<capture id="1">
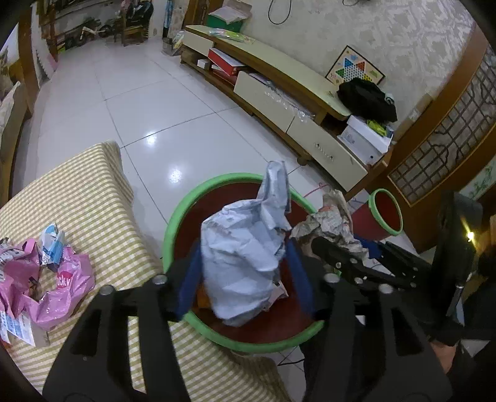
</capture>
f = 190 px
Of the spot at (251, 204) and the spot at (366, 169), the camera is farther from the spot at (366, 169).
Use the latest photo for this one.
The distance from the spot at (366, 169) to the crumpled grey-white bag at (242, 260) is 89 centimetres.
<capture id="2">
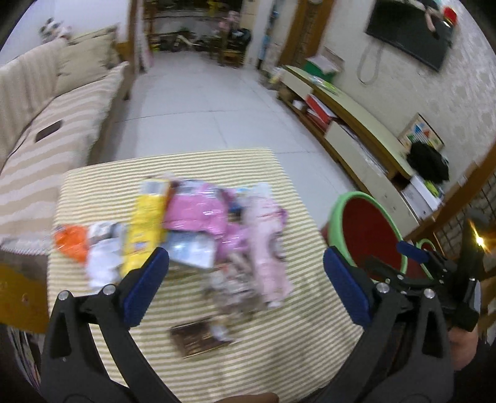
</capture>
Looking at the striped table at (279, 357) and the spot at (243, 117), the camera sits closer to the striped table at (279, 357).
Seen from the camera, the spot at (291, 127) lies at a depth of 149 centimetres.
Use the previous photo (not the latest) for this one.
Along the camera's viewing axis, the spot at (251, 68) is 102 centimetres out.
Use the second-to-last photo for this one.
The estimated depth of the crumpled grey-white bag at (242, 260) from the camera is 10 centimetres.
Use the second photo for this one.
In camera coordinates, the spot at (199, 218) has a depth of 24 centimetres.
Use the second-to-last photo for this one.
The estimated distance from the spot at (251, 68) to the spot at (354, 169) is 86 centimetres.
